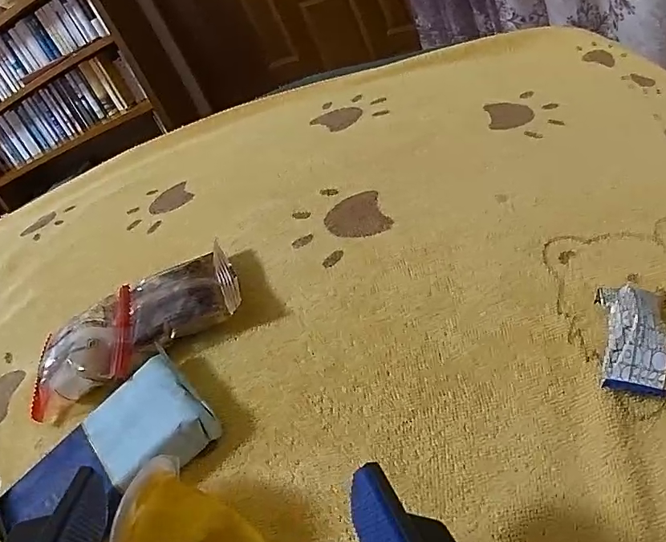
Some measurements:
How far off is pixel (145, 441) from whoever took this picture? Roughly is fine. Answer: It's 18 centimetres away.
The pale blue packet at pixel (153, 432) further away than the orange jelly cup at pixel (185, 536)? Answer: Yes.
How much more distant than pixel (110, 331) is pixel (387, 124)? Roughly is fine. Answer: Pixel (387, 124) is 13 centimetres farther back.
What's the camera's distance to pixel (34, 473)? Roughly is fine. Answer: That's 18 centimetres.
